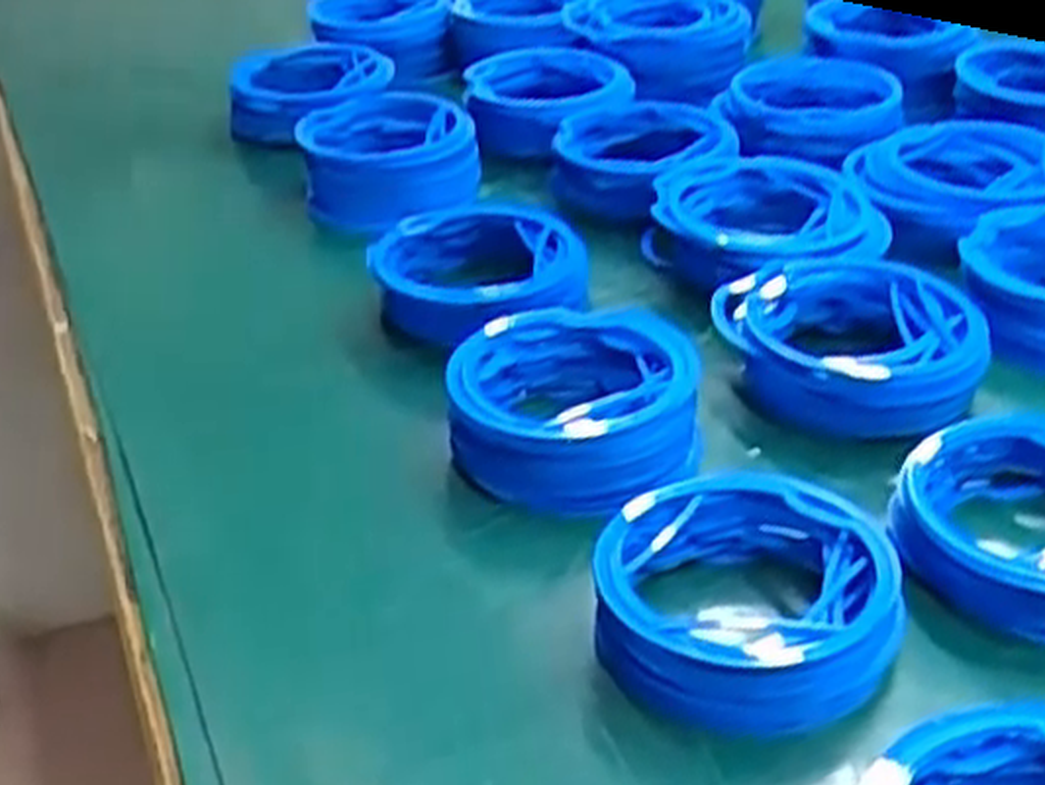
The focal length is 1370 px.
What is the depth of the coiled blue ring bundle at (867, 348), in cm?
57.1
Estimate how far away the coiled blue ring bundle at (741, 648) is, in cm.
44.6
